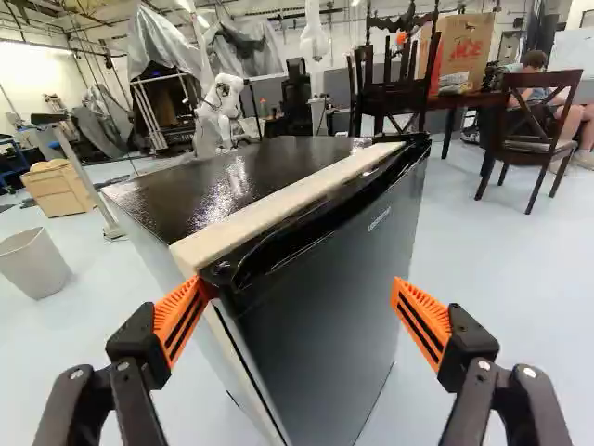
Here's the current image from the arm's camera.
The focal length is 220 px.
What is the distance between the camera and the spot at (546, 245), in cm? approximately 131.2 cm
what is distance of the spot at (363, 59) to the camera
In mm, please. approximately 2055 mm
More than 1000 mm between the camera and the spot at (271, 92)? yes
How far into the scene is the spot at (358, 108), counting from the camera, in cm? approximately 229.0 cm
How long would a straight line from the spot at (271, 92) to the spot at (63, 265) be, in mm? approximately 2987 mm
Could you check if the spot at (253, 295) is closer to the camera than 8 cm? no
